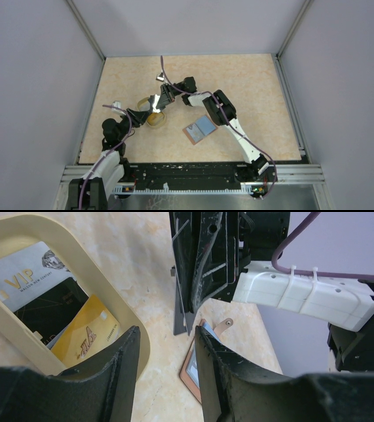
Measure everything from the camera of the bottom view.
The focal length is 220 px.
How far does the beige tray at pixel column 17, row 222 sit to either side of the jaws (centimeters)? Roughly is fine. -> Left: 13 cm
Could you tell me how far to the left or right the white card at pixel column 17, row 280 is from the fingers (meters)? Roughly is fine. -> Left: 0.14 m
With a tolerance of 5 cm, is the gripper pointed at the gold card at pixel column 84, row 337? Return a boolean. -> False
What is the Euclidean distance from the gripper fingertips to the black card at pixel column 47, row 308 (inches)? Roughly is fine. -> 5 in
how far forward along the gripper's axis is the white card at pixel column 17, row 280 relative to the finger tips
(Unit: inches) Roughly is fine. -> 2 in
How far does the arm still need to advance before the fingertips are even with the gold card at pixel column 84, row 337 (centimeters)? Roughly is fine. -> 3 cm
